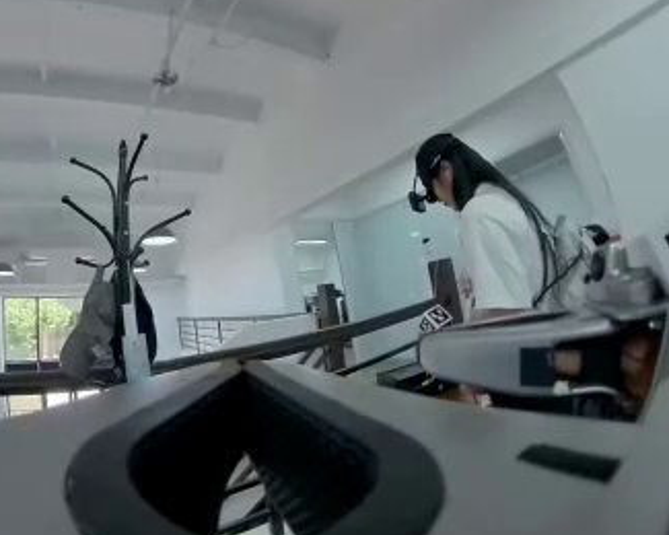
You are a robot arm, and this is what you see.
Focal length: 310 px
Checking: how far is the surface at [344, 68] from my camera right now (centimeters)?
277.1 cm
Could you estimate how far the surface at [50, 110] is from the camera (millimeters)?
2366 mm
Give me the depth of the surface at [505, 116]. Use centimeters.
243.6 cm
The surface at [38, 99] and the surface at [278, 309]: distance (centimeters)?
420.2 cm
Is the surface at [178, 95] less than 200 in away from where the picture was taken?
Yes
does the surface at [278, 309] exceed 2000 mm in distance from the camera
Yes
